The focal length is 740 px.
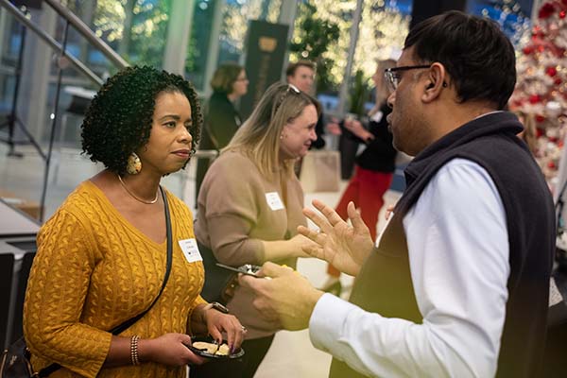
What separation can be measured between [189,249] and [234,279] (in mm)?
807

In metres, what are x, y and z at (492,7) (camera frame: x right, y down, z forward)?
(3.38, -2.94, 11.91)

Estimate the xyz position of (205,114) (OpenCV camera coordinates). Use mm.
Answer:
(-637, -606, 6031)

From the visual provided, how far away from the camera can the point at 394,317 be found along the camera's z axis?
4.40 feet

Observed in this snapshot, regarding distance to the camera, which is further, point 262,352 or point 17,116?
point 17,116

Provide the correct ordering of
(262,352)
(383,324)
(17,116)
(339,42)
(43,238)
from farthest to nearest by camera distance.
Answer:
(339,42) > (17,116) > (262,352) > (43,238) > (383,324)

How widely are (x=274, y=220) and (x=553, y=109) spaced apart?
16.2 feet

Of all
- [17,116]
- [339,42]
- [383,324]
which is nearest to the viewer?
[383,324]

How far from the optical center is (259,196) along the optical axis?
2.88 meters

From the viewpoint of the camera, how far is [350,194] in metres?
5.91

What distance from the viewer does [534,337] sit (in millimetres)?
1393

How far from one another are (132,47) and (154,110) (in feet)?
28.9

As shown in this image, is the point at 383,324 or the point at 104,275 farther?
the point at 104,275

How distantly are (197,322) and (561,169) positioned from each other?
4140mm

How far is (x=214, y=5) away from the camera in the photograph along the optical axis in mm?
11680

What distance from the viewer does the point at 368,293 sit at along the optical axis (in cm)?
140

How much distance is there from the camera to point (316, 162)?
7609 mm

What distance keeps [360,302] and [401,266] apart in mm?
126

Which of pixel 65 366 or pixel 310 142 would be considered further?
pixel 310 142

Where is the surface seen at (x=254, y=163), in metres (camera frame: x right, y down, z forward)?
(-0.12, -0.10, 2.95)

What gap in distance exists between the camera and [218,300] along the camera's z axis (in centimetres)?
271

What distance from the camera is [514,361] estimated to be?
4.50ft

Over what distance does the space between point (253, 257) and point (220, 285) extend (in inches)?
6.5
